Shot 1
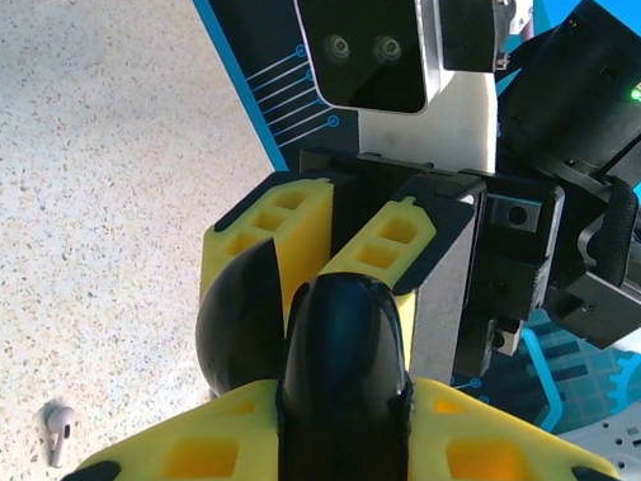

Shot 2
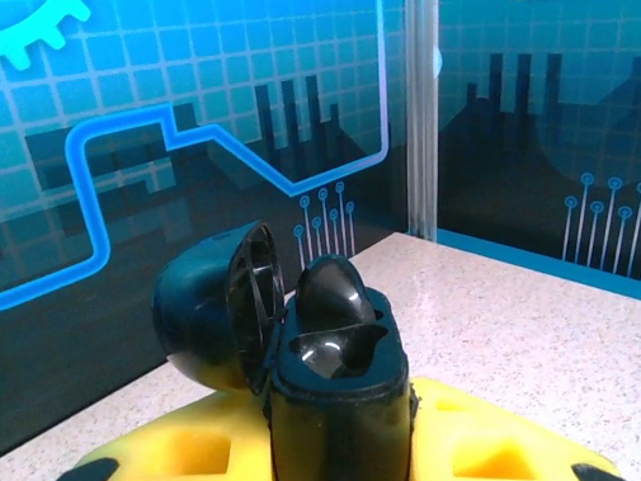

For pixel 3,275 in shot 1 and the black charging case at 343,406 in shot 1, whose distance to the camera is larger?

Pixel 3,275 in shot 1.

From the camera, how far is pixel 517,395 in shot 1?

0.807 m.

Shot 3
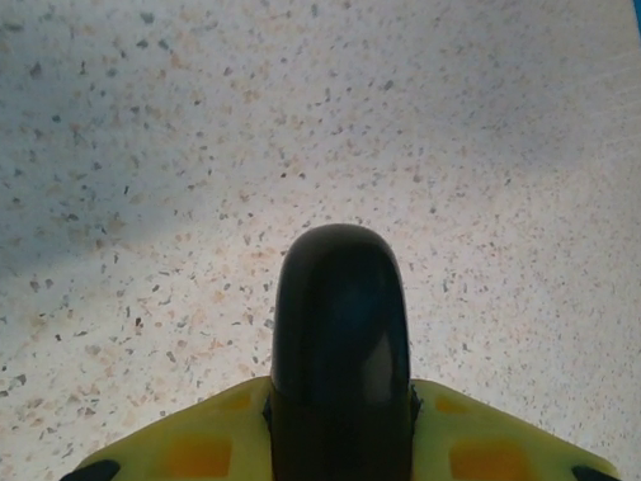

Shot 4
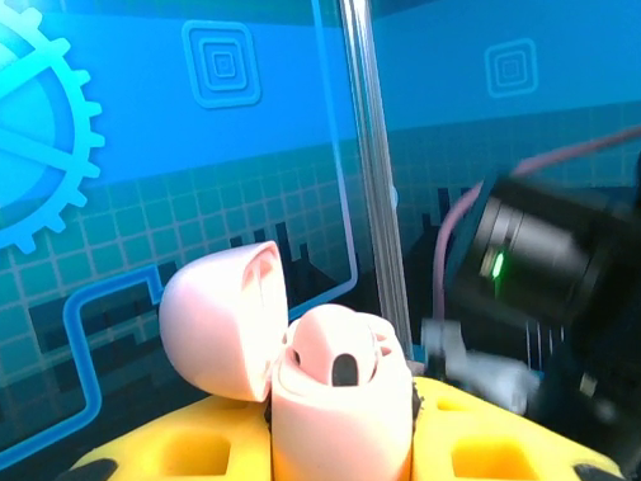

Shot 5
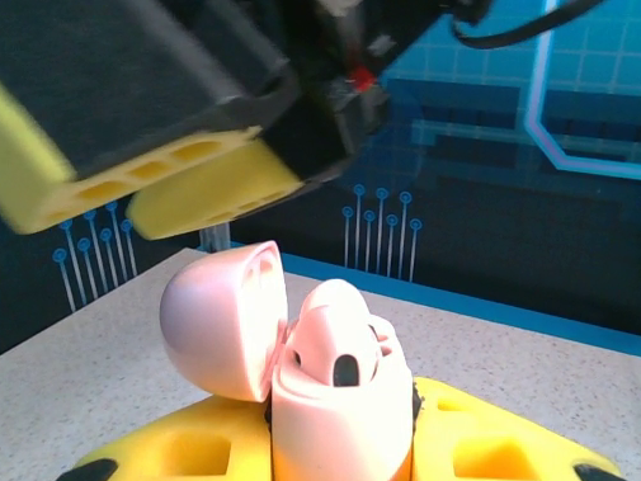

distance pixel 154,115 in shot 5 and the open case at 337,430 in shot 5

0.063 m.

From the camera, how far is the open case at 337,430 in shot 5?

0.069 m.

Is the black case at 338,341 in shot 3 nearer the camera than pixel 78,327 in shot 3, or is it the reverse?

The black case at 338,341 in shot 3.

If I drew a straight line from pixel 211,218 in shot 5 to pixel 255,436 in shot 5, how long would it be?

0.121 m.

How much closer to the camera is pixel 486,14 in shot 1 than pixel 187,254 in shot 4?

0.527 m.

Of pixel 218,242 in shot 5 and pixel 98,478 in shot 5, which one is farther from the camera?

Pixel 218,242 in shot 5.

